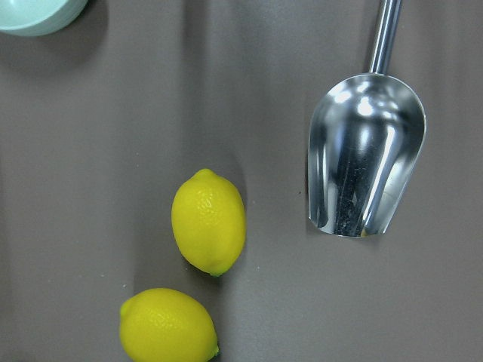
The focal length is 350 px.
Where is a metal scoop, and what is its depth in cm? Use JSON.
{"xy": [366, 150], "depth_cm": 31.4}
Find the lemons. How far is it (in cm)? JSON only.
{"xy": [208, 231], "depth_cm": 28.0}
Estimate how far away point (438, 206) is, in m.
0.334
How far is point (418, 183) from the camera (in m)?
0.336
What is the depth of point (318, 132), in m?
0.314
